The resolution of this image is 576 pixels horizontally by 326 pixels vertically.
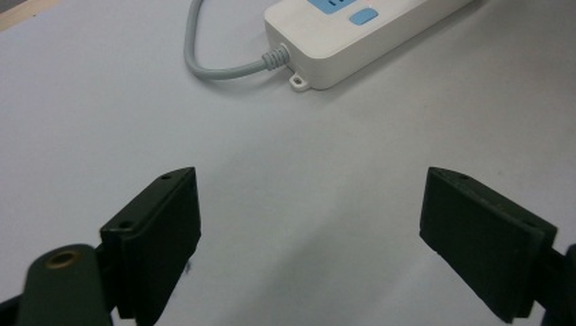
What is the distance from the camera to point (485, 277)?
0.238ft

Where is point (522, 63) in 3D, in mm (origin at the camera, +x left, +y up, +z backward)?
(-153, 66, -192)

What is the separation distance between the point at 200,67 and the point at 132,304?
0.186m

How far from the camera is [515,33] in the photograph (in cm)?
20.6

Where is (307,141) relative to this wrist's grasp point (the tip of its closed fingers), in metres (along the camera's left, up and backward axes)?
(-0.002, 0.021, -0.068)

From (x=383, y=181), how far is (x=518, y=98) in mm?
102

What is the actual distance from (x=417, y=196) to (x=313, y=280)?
7.0 centimetres

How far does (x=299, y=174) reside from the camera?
0.560 ft

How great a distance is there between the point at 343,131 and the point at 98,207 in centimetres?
15.5

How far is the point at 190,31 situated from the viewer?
249 millimetres

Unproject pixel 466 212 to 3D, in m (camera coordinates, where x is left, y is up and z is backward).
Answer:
(-0.046, -0.013, -0.076)

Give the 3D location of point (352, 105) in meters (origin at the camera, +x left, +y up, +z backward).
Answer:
(-0.042, 0.038, -0.191)

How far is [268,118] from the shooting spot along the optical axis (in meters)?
0.194

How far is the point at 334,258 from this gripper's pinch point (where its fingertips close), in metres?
0.052

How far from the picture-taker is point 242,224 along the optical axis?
0.159m

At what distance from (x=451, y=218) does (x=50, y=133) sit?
25.7 cm

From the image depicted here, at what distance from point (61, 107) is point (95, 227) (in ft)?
0.381

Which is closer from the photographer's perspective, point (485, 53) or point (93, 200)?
point (93, 200)

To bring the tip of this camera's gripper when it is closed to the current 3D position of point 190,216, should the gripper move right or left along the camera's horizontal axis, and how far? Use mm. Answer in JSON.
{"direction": "left", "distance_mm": 40}

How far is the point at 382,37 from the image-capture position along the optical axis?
7.53 inches

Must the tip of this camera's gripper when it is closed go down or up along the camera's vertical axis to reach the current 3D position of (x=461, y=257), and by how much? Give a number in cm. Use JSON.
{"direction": "down", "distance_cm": 1.8}

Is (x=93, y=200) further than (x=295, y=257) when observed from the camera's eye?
Yes

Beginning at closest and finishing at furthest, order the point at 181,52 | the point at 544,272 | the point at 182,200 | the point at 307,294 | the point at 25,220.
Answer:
the point at 544,272 < the point at 182,200 < the point at 307,294 < the point at 25,220 < the point at 181,52

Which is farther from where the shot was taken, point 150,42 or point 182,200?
point 150,42

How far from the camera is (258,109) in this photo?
7.86 inches

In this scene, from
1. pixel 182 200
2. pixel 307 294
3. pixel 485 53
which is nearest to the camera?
pixel 182 200

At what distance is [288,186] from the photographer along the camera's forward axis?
16.8 cm
